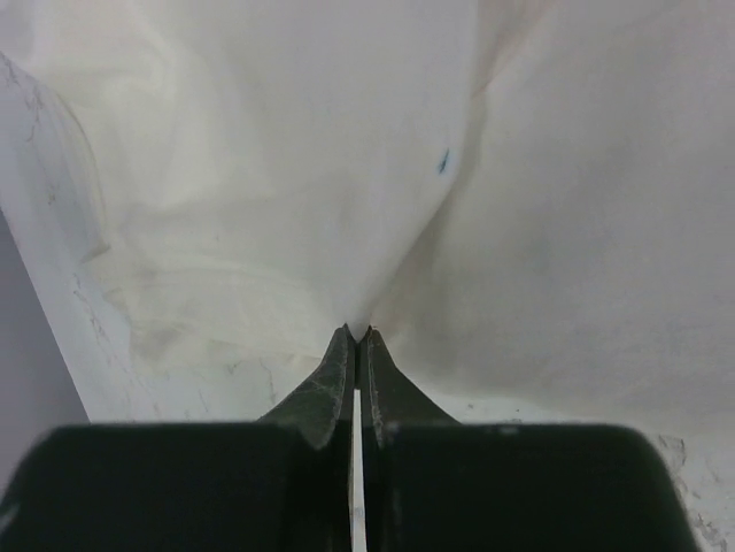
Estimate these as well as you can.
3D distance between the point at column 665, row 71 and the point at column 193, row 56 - 0.156m
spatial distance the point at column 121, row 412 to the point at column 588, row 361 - 0.361m
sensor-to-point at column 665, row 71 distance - 0.099m
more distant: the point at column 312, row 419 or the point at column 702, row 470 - The point at column 702, row 470
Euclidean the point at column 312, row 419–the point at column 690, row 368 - 0.103m
